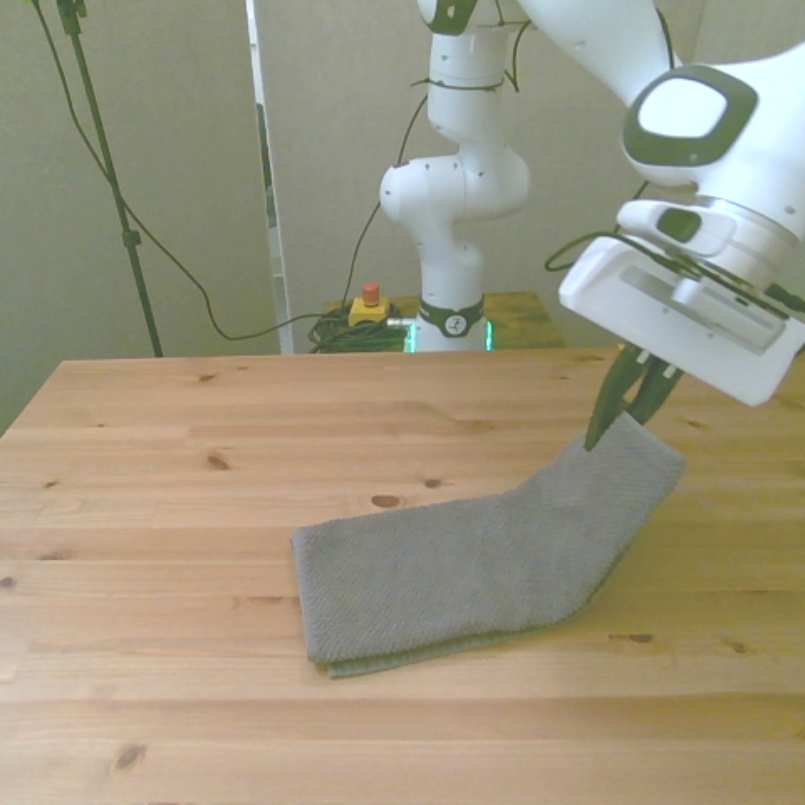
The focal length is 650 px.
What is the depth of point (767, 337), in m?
0.534
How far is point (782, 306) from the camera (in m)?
0.538
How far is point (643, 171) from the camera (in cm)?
56.5
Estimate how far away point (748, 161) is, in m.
0.490
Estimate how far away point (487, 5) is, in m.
0.775
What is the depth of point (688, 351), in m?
0.537
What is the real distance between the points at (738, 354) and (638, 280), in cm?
10.7
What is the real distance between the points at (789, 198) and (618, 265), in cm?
12.4
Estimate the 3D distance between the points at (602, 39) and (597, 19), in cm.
2.1
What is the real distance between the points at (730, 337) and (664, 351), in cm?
5.2
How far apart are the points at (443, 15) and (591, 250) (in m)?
0.431
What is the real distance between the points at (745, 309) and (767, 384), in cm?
6.9
